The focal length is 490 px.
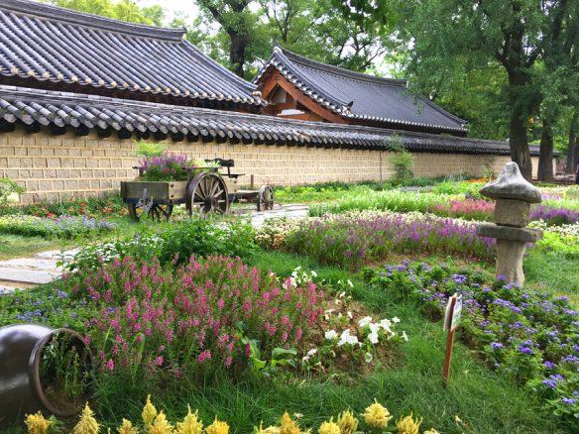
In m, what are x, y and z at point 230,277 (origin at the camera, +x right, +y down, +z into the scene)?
(-0.45, 0.46, 3.75)

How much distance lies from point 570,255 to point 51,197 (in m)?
9.79

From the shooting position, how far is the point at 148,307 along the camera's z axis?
2.94 meters

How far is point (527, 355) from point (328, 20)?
28.9 meters

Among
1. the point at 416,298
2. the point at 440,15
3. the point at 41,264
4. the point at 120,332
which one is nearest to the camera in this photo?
the point at 120,332

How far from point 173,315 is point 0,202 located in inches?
297

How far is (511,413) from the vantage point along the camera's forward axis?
261cm

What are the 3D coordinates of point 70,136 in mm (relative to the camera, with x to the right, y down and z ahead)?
(-4798, -1774, 10877)

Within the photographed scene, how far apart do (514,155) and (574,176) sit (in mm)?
7204

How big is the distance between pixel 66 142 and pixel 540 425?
1066 centimetres

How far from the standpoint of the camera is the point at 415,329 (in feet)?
12.2

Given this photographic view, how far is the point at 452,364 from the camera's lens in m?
3.12

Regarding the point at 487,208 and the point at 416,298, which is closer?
the point at 416,298

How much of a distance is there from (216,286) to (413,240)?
130 inches

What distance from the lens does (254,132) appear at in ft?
49.1

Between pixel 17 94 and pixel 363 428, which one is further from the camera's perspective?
pixel 17 94

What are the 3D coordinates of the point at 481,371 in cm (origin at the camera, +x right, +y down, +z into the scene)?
(123, 99, 315)

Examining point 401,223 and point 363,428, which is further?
point 401,223

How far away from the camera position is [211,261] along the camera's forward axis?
164 inches

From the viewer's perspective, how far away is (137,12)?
27.2 metres

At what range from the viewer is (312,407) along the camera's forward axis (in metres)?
2.55

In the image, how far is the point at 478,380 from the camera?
2.92 metres

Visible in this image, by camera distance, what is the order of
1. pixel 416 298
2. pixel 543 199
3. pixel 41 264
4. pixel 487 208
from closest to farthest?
1. pixel 416 298
2. pixel 41 264
3. pixel 487 208
4. pixel 543 199
